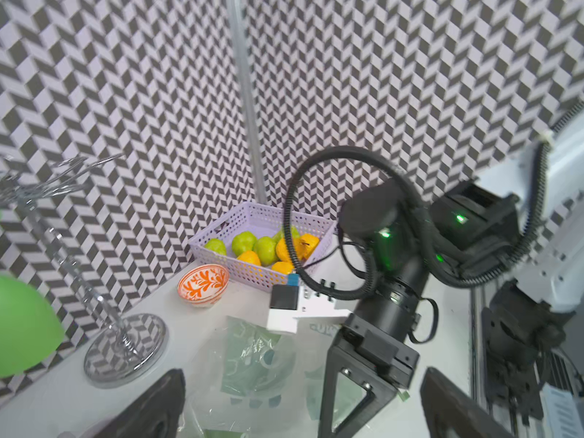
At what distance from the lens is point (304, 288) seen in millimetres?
263

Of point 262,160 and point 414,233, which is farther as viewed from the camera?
point 262,160

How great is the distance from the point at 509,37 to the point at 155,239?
0.858m

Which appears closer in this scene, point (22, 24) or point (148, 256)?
point (22, 24)

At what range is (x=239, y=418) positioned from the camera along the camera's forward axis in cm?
36.3

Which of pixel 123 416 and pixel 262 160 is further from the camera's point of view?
pixel 262 160

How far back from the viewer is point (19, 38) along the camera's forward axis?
38.2cm

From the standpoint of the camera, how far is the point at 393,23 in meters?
0.569

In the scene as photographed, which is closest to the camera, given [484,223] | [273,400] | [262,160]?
[484,223]

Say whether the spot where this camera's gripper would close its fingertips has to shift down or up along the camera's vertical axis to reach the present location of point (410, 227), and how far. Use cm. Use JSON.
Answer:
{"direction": "up", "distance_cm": 4.8}

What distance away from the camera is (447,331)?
0.473m

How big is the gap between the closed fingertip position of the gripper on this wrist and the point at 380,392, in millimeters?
157

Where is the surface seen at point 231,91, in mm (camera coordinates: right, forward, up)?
(-183, 769, 363)

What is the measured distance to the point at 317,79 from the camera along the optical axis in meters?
0.697

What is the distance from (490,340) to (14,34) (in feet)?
2.933

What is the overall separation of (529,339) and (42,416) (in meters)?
0.765

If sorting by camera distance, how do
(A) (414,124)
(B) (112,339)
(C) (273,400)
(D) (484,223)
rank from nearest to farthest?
1. (D) (484,223)
2. (C) (273,400)
3. (B) (112,339)
4. (A) (414,124)

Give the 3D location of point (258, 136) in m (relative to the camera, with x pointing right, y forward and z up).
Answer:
(-0.113, 0.862, 0.264)

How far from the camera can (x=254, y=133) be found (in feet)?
2.805

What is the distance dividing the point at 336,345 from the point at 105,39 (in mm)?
628

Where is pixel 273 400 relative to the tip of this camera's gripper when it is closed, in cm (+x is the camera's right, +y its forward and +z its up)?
(-3.0, 29.1, -22.1)

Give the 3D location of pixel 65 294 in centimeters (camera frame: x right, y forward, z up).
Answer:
(-45.5, 47.5, -14.3)

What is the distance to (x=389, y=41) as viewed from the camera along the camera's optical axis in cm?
58.5

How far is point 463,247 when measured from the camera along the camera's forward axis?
23.1 centimetres

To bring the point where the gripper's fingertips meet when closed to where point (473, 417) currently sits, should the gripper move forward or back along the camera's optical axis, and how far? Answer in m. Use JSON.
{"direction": "back", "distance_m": 0.028}

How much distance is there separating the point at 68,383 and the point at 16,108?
0.442 metres

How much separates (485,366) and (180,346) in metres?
0.548
